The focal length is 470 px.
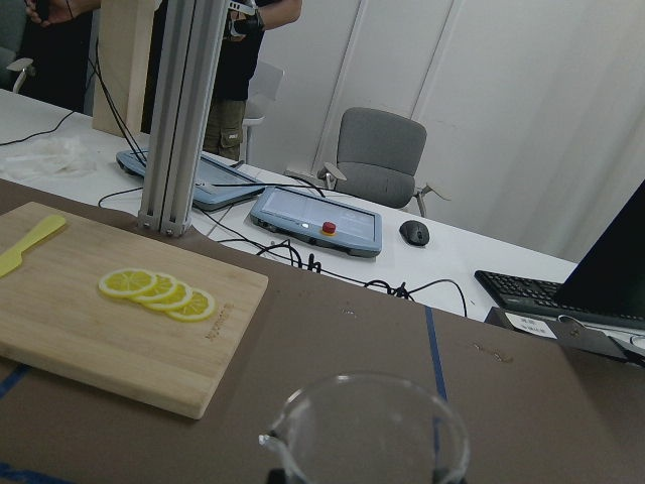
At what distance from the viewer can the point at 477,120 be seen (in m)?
2.425

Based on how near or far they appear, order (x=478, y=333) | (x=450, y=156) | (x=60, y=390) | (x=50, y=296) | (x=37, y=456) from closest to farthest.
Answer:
(x=37, y=456), (x=60, y=390), (x=50, y=296), (x=478, y=333), (x=450, y=156)

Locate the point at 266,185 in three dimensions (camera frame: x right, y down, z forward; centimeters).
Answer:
(-13.9, -13.4, 113.1)

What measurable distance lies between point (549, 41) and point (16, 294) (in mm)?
2487

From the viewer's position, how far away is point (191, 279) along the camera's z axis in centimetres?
55.3

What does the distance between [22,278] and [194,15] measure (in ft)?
1.123

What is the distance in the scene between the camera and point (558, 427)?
0.532 metres

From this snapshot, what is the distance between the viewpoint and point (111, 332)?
0.443 m

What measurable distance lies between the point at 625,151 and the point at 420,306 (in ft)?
6.408

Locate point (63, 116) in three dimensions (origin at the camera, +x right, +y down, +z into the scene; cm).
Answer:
(-71.5, -34.1, 128.0)

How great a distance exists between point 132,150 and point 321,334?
77.5 cm

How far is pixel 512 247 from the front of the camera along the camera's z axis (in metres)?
1.342

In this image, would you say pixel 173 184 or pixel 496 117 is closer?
pixel 173 184

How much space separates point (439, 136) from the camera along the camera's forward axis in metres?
2.477

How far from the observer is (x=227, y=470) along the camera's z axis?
0.371 m

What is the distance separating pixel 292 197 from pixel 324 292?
0.529 metres

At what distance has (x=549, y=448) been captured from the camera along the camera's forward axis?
497 mm

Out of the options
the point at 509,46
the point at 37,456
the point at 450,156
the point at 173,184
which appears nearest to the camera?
the point at 37,456

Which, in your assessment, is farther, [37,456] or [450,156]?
[450,156]

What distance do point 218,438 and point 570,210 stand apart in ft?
7.822

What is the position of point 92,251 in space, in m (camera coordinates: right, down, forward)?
(-0.273, 0.013, 0.549)

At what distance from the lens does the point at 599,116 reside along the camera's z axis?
2.318 meters

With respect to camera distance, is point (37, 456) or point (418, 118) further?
point (418, 118)
